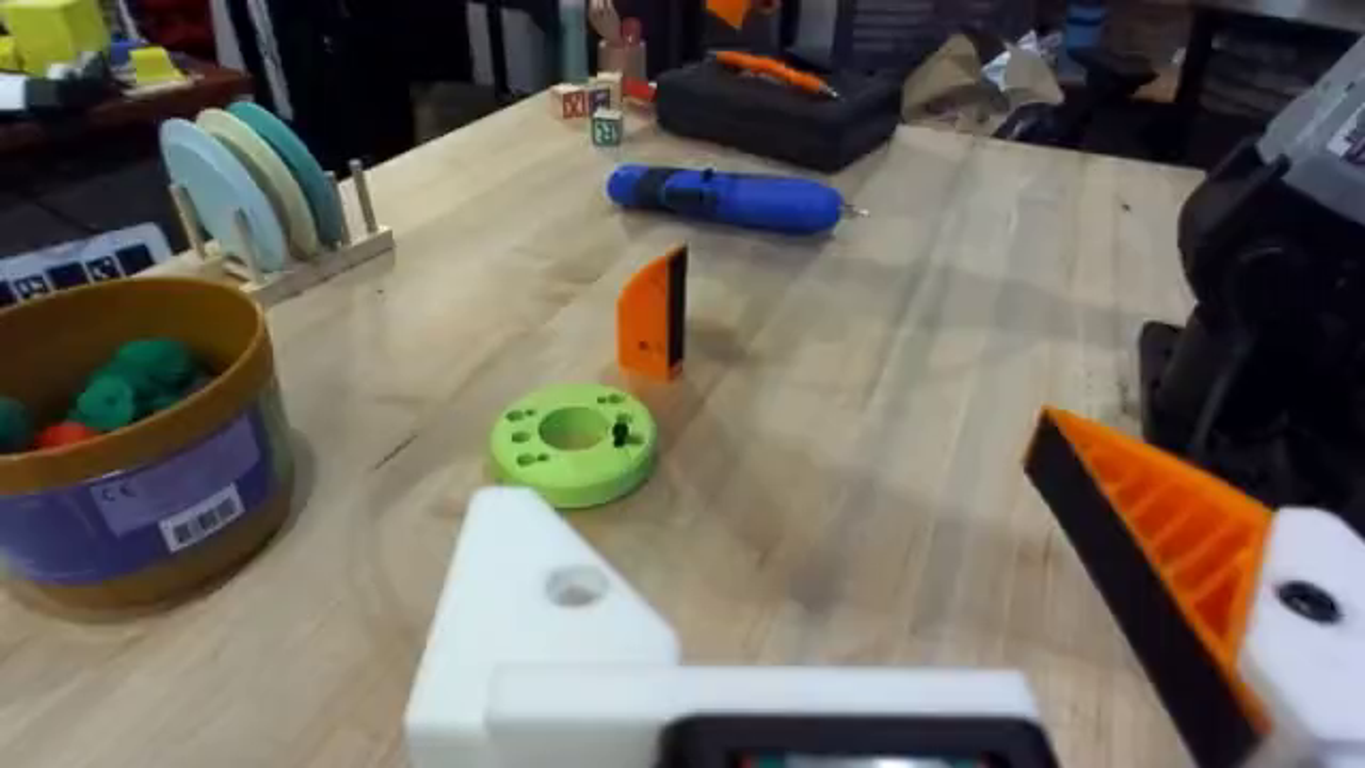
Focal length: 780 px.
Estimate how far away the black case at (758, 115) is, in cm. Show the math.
Real span ≈ 26.9 cm
Endpoints: (655, 106), (895, 127)
Span in the image = √((895 - 655)² + (127 - 106)²) = 241 px
Depth = focal length × real span / span in the image = 780 × 26.9 / 241 = 87.1 cm
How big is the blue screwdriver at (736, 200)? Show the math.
Real span ≈ 23.5 cm
Endpoints: (608, 187), (864, 213)
Span in the image = √((864 - 608)² + (213 - 187)²) = 257 px
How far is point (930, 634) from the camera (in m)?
0.34
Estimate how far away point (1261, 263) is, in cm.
34.6
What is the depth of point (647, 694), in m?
0.10
